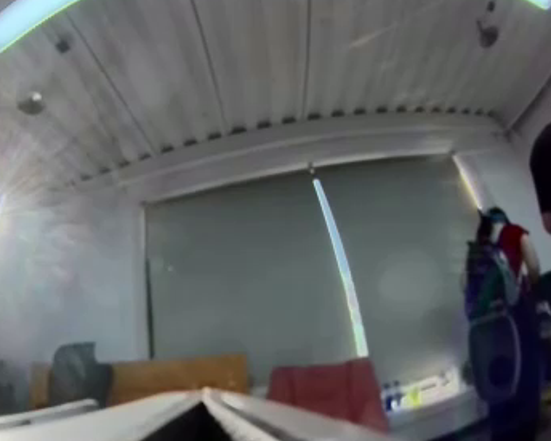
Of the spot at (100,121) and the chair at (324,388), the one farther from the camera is the spot at (100,121).
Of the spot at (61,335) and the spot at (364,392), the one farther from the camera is the spot at (61,335).
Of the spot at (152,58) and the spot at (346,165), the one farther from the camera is the spot at (346,165).
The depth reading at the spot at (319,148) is 7.8 feet.
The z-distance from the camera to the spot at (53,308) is 4.9 feet.
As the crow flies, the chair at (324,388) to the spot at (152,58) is 8.0 feet.
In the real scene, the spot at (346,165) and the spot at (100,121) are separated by 7.5 feet, point to point.
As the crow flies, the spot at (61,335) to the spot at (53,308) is 1.0 feet.
